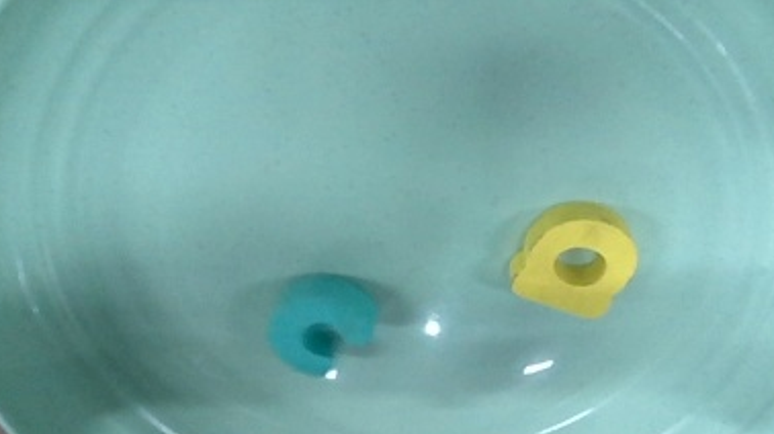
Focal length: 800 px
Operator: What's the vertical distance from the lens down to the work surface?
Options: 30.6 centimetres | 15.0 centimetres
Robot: 15.0 centimetres
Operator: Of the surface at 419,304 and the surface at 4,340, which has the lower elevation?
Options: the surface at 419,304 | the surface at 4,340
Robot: the surface at 419,304
